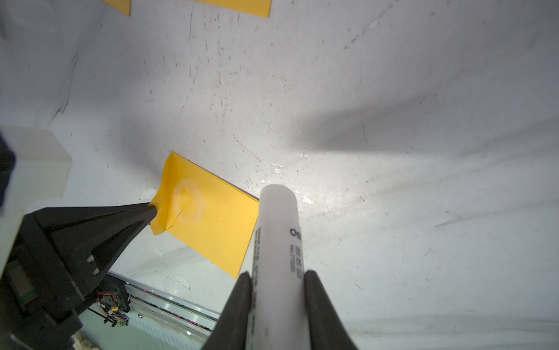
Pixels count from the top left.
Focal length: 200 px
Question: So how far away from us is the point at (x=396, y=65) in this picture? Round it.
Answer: About 12 cm

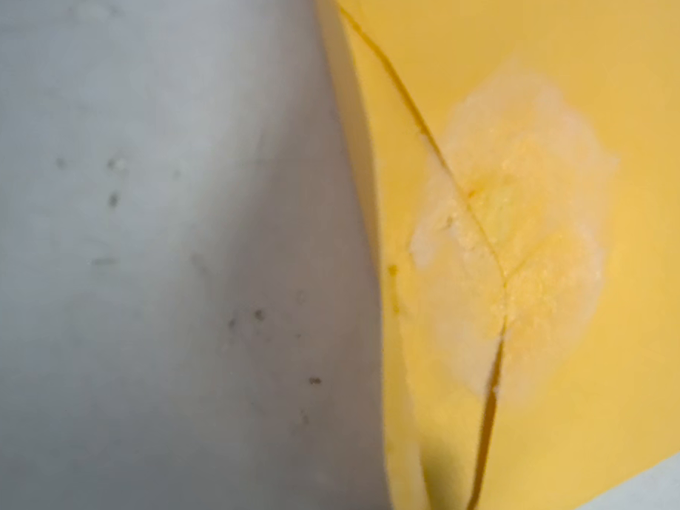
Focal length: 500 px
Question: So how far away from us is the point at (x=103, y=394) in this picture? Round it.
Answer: About 8 cm

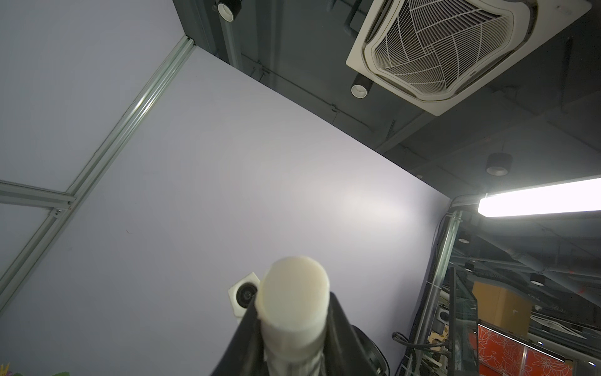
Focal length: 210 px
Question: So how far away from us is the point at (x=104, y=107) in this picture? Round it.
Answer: About 55 cm

